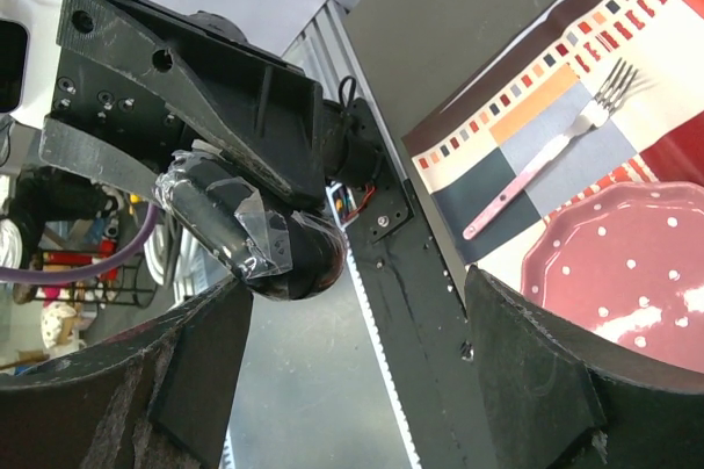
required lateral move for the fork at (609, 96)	Right
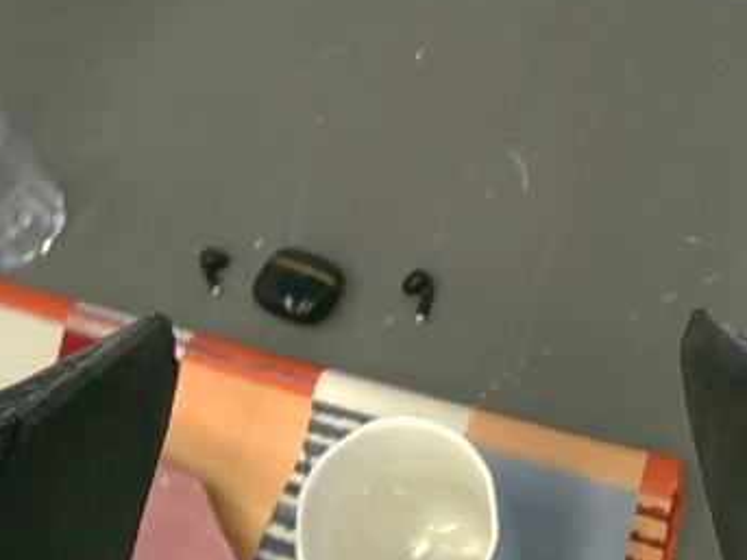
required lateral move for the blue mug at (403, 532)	Left
